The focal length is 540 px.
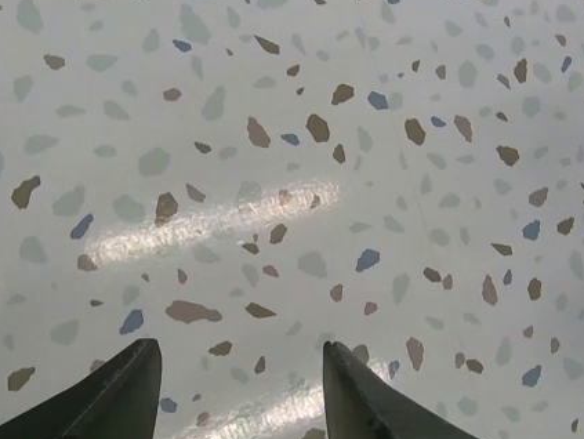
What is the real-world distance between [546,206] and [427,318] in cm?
13.2

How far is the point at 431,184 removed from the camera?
0.368 meters

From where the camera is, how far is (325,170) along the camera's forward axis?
34.2cm

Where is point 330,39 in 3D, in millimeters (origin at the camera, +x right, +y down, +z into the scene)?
(25, -117, 362)

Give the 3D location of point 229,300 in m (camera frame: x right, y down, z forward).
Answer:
(-0.036, 0.046, 0.305)

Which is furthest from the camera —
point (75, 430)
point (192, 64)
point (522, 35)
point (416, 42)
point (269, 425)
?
point (522, 35)

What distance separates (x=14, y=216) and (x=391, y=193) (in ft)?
0.736

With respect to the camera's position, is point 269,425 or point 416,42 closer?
point 269,425

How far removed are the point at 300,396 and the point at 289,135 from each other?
158mm

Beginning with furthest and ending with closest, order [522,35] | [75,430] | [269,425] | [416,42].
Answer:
1. [522,35]
2. [416,42]
3. [269,425]
4. [75,430]

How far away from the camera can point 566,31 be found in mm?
440

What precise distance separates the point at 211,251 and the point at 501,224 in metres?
0.207

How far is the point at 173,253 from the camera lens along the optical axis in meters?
0.299

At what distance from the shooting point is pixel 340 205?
1.119 feet

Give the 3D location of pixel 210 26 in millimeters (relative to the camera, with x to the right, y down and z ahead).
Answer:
(-50, -116, 334)

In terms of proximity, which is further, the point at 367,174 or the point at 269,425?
the point at 367,174

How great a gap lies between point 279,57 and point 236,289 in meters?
0.148

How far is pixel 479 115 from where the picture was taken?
0.393 metres

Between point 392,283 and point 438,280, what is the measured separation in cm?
3.4

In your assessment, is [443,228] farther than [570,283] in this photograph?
No

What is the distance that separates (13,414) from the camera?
0.836 ft

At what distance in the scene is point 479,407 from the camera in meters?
0.348

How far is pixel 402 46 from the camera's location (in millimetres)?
381
